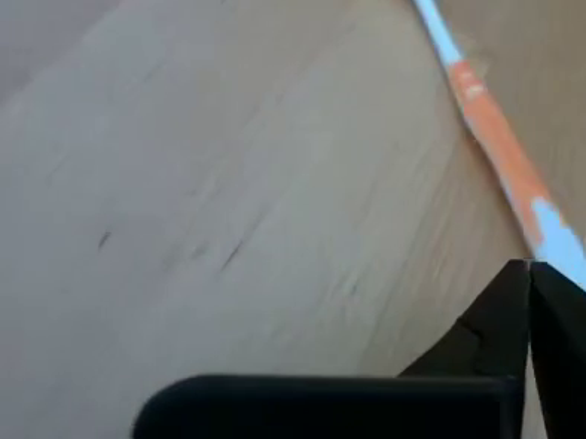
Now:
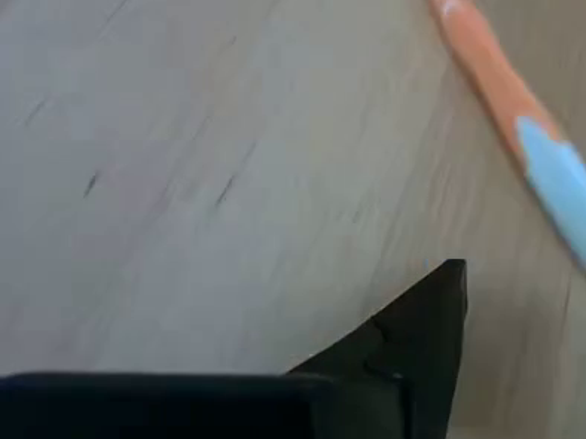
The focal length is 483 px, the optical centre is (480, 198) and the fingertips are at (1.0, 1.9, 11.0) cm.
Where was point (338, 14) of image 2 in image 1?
[360, 87]
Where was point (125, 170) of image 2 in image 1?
[135, 230]
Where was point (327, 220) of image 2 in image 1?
[326, 291]
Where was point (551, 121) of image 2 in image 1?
[557, 206]
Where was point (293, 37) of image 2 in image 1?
[314, 106]
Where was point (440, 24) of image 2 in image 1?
[457, 105]
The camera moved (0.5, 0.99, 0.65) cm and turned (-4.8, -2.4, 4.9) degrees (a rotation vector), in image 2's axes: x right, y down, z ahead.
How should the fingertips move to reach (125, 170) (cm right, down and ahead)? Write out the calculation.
Same point in image 1: (135, 230)
Lens distortion: small
With the camera's turn undone = (135, 230) rotated by (4.8, 2.4, -4.9) degrees = (168, 217)
Disparity in y = 217 − 170 = 47 px
Pixels from centre = 217 − 198 = 19 px
Depth = (focal length × move down − pixels from centre × move ahead) ÷ disparity = (483 × 0.99 − 19 × 0.65) ÷ 47 = (478.17 − 12.35) ÷ 47 = 465.82 ÷ 47 = 9.9 cm
Right of the camera = (x − centre x) × depth ÷ focal length = (125 − 480) × 9.9 ÷ 483 = -7.3 cm
Down from the camera = (y − centre y) × depth ÷ focal length = (170 − 198) × 9.9 ÷ 483 = -0.6 cm
From the fingertips = (right, down, depth) − fingertips = (-7.3, -0.6, 9.9) − (1.0, 1.9, 11.0) = (-8.3, -2.5, -1.1) cm
Between the fingers? no
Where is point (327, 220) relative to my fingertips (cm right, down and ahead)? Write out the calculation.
Same point in image 1: (326, 291)
Lens distortion: small
With the camera's turn undone = (326, 291) rotated by (4.8, 2.4, -4.9) degrees = (356, 260)
Disparity in y = 260 − 220 = 40 px
Pixels from centre = 260 − 198 = 62 px
Depth = (focal length × move down − pixels from centre × move ahead) ÷ disparity = (483 × 0.99 − 62 × 0.65) ÷ 40 = (478.17 − 40.3) ÷ 40 = 437.87 ÷ 40 = 10.9 cm
Right of the camera = (x − centre x) × depth ÷ focal length = (327 − 480) × 10.9 ÷ 483 = -3.5 cm
Down from the camera = (y − centre y) × depth ÷ focal length = (220 − 198) × 10.9 ÷ 483 = 0.5 cm
From the fingertips = (right, down, depth) − fingertips = (-3.5, 0.5, 10.9) − (1.0, 1.9, 11.0) = (-4.5, -1.4, -0.1) cm
Between the fingers? maybe
